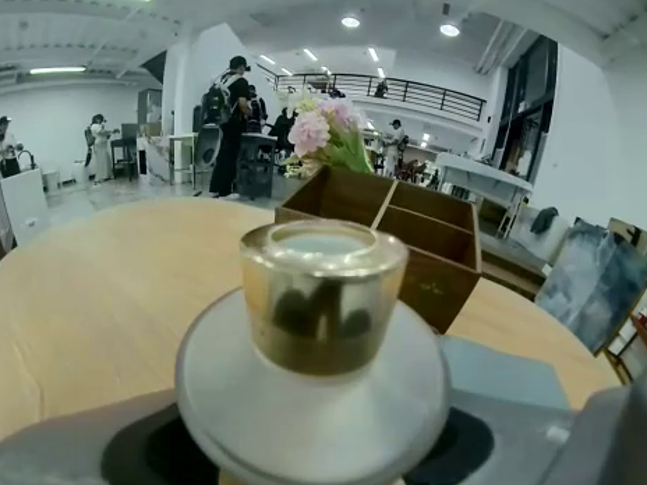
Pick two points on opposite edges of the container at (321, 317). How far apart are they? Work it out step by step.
Physical size: about 5.3 cm
Edge pixels: (243, 281), (392, 311)
Apparent size = sqrt((392 - 243)^2 + (311 - 281)^2) = 152 px
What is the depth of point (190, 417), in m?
0.07
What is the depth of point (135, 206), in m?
0.38
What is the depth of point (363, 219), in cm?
26.4
